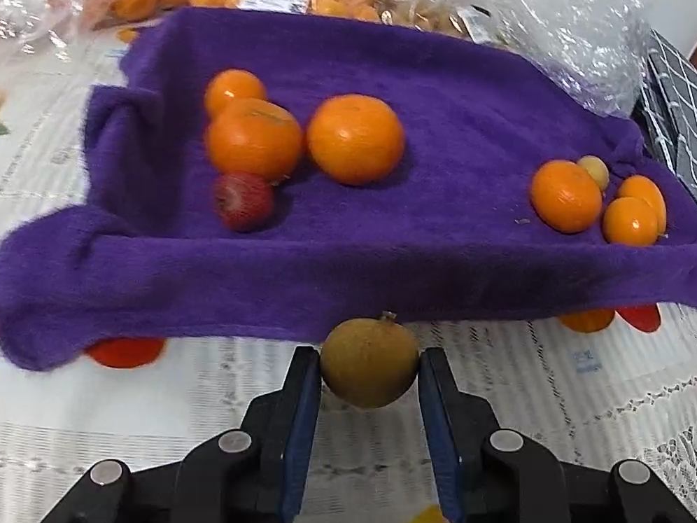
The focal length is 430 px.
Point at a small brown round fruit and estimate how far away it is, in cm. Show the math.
Location: (369, 360)
Opposite edges: (363, 318), (378, 407)
Size in the image = sqrt((378 - 363)^2 + (407 - 318)^2) = 90 px
Physical size ≈ 2.5 cm
Depth = focal length * physical size / size in the image = 430 * 2.5 / 90 = 11.9 cm
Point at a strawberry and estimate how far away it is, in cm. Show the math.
Location: (244, 201)
Opposite edges: (215, 203), (274, 203)
Size in the image = 274 - 215 = 59 px
Physical size ≈ 2.3 cm
Depth = focal length * physical size / size in the image = 430 * 2.3 / 59 = 16.8 cm
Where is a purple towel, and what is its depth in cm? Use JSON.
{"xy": [446, 101], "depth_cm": 27.7}
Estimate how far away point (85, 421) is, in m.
0.105
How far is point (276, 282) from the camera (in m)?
0.127
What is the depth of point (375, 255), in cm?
13.1
